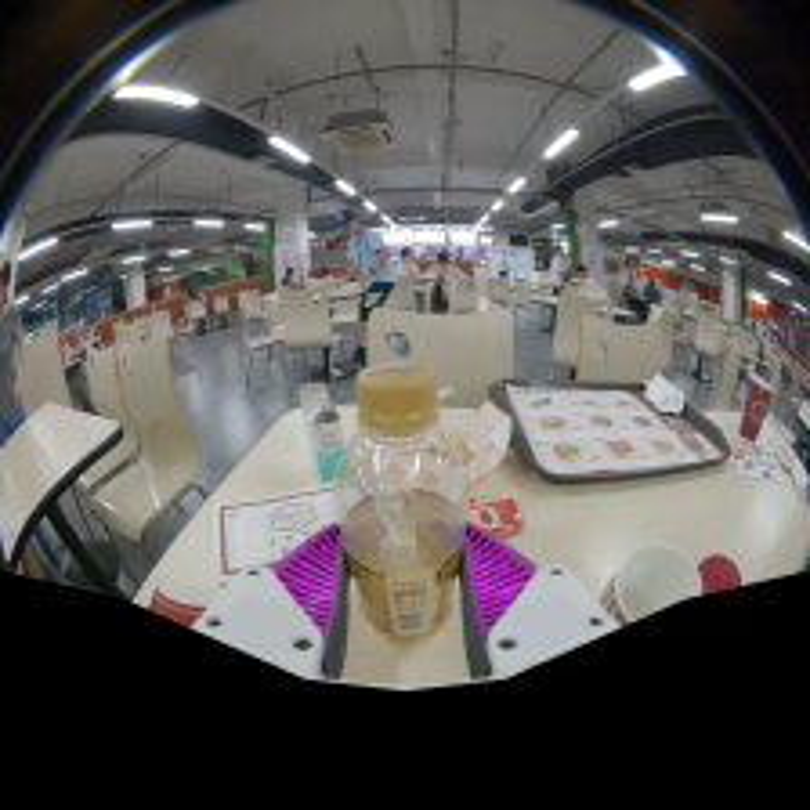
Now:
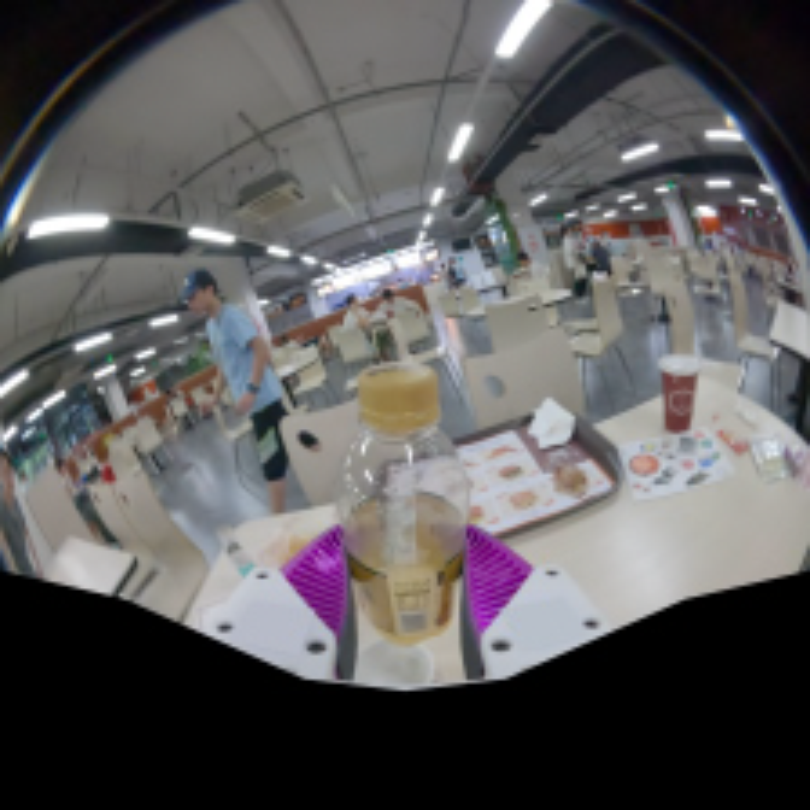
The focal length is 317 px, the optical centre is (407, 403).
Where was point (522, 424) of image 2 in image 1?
[636, 389]
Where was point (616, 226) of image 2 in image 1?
[670, 276]
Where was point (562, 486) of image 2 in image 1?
[687, 445]
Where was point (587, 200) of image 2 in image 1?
[652, 242]
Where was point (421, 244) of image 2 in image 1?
[481, 226]
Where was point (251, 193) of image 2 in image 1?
[342, 121]
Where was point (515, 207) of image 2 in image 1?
[585, 222]
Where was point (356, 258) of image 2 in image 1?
[413, 219]
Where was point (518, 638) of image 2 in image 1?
on the gripper
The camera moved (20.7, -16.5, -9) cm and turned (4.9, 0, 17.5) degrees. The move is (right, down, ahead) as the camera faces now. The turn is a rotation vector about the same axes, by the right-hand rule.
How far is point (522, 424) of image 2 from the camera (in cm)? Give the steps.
Same point in image 1: (636, 389)
Lens distortion: too large to triangulate
Depth ~ 61.9 cm
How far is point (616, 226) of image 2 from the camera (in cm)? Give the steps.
Same point in image 1: (670, 276)
Lens distortion: too large to triangulate
Depth ~ 556.0 cm
